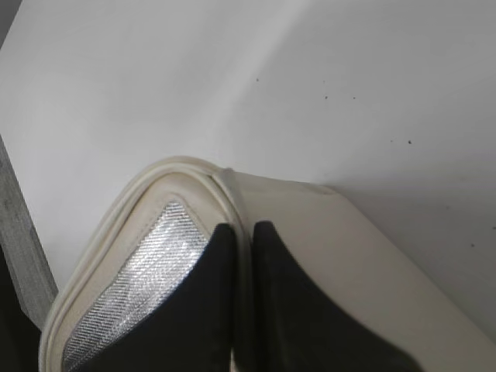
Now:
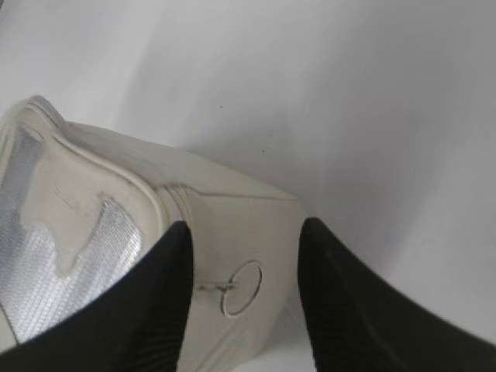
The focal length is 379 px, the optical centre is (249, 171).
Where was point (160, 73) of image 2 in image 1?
[310, 53]
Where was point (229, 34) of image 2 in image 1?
[448, 37]
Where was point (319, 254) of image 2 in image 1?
on the gripper
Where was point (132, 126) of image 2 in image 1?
[253, 112]
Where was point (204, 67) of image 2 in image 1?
[386, 72]
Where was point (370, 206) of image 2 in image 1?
out of view
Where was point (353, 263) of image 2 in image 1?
on the gripper
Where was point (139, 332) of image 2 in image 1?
on the gripper
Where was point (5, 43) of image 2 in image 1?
out of view
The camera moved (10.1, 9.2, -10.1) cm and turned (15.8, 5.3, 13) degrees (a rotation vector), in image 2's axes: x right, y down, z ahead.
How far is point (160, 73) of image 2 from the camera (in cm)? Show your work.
In image 1: (310, 53)
Lens distortion: small
Corrected for the turn = (310, 53) rotated by (-15.8, -5.3, -13) degrees = (257, 155)
Disparity in x = 257 − 160 = 97 px
Pixels from centre = 257 − 249 = 8 px
Depth = (focal length × move right − pixels from centre × move ahead) / disparity = (379 × 10.1 − 8 × (-10.1)) / 97 = (3827.9 − (-80.8)) / 97 = 3908.7 / 97 = 40.3 cm
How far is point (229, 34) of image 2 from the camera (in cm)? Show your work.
In image 1: (448, 37)
Lens distortion: small
Corrected for the turn = (448, 37) rotated by (-15.8, -5.3, -13) degrees = (374, 116)
Disparity in x = 374 − 229 = 145 px
Pixels from centre = 374 − 249 = 125 px
Depth = (focal length × move right − pixels from centre × move ahead) / disparity = (379 × 10.1 − 125 × (-10.1)) / 145 = (3827.9 − (-1262.5)) / 145 = 5090.4 / 145 = 35.1 cm
